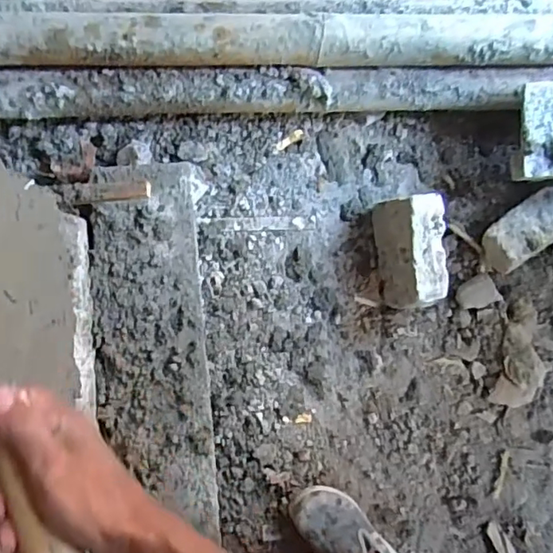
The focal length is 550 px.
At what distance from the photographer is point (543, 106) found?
952mm

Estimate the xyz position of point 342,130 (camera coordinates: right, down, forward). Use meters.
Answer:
(0.127, -0.286, 1.063)

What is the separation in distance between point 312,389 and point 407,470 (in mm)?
251

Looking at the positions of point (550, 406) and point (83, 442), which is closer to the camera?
point (83, 442)

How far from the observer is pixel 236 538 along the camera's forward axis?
1.060 metres

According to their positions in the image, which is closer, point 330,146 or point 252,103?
point 252,103

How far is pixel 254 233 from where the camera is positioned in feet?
3.423

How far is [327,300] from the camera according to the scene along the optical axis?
3.518ft

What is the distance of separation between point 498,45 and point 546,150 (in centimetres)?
19.8

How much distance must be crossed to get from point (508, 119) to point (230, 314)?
0.652 metres

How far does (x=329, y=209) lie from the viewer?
3.493 feet

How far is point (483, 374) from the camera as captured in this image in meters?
1.130

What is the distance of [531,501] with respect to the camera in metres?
1.165

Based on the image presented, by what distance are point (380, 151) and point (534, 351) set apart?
1.627 feet

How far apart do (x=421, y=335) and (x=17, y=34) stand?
2.925 feet

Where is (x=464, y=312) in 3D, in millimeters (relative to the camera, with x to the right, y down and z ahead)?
(368, 69, 1105)

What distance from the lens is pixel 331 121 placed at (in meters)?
1.058

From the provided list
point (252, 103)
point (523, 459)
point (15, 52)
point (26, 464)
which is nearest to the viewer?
point (26, 464)

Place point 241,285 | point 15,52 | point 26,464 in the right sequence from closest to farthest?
point 26,464, point 15,52, point 241,285

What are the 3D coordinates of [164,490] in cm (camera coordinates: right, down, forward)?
(-20.0, 37.8, 98.8)

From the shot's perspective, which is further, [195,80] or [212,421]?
[212,421]

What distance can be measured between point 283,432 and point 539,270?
0.581 metres

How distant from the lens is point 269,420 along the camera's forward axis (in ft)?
3.456
